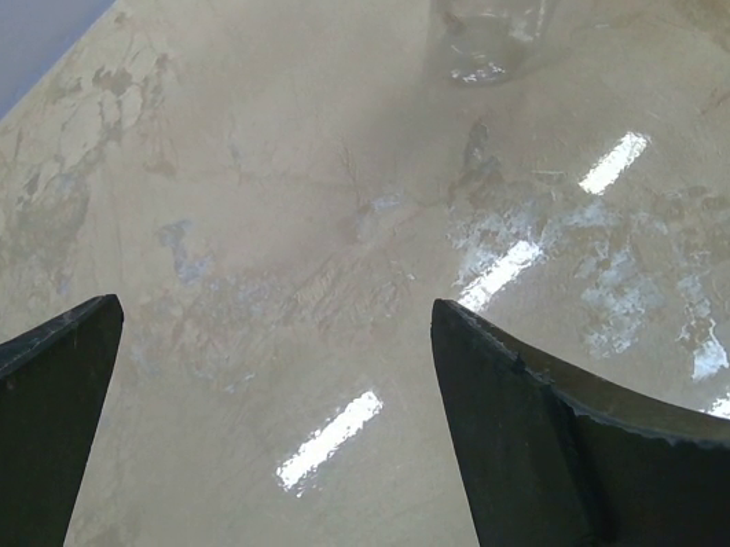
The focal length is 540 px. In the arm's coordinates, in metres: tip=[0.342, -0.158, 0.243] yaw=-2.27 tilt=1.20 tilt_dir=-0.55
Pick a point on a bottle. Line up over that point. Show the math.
Bottle: at (491, 18)
Where the gripper would land: (408, 365)
Offset right in the picture ≈ 0.075 m
Offset up in the picture ≈ 0.187 m
Picture right, in the arm's axes = (cos(yaw), sin(yaw)) = (cos(-2.27), sin(-2.27)) = (-0.644, -0.765)
Picture up, in the arm's axes = (-sin(yaw), cos(yaw)) = (0.765, -0.644)
Move = offset right × picture right + offset up × picture up = 0.075 × (-0.644, -0.765) + 0.187 × (0.765, -0.644) = (0.095, -0.178) m
Goal = tip + move = (0.342, -0.158) + (0.095, -0.178) = (0.437, -0.336) m
Distance to move = √(0.095² + (-0.178)²) = 0.202 m
Lined up to begin with (within 0.02 m)? 0.202 ≥ 0.02, so no
